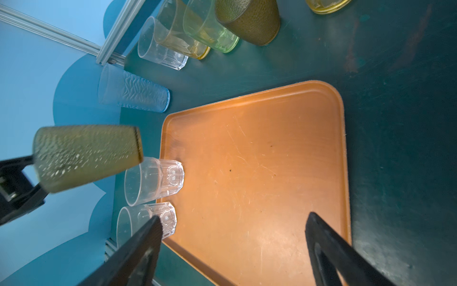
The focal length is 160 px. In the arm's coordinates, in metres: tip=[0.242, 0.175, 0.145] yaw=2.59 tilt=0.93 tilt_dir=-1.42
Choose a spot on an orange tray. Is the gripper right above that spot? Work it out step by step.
Orange tray: at (259, 147)
Going straight down, the gripper lands at: (299, 193)
Error right in the picture ≈ -0.050 m
Error up in the picture ≈ 0.055 m
Picture right, in the arm's axes = (cos(yaw), sin(yaw)) = (cos(2.59), sin(2.59)) = (-0.852, 0.524)
Picture up, in the arm's axes = (-sin(yaw), cos(yaw)) = (-0.524, -0.852)
Move = error right × picture right + error up × picture up = -0.050 × (-0.852, 0.524) + 0.055 × (-0.524, -0.852) = (0.014, -0.073) m
Goal = tip + move = (0.242, 0.175) + (0.014, -0.073) = (0.256, 0.102) m
Distance to move = √(0.014² + (-0.073)²) = 0.074 m
Lined up (within 0.02 m)? 0.074 ≥ 0.02, so no
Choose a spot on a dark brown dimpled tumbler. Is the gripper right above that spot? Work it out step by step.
Dark brown dimpled tumbler: at (251, 18)
Going straight down, the gripper lands at: (299, 193)
Error right in the picture ≈ -0.019 m
Error up in the picture ≈ 0.194 m
Picture right, in the arm's axes = (cos(yaw), sin(yaw)) = (cos(2.59), sin(2.59)) = (-0.852, 0.524)
Picture up, in the arm's axes = (-sin(yaw), cos(yaw)) = (-0.524, -0.852)
Move = error right × picture right + error up × picture up = -0.019 × (-0.852, 0.524) + 0.194 × (-0.524, -0.852) = (-0.085, -0.175) m
Goal = tip + move = (0.242, 0.175) + (-0.085, -0.175) = (0.157, 0.000) m
Distance to move = √((-0.085)² + (-0.175)²) = 0.195 m
Lined up (within 0.02 m)? 0.195 ≥ 0.02, so no
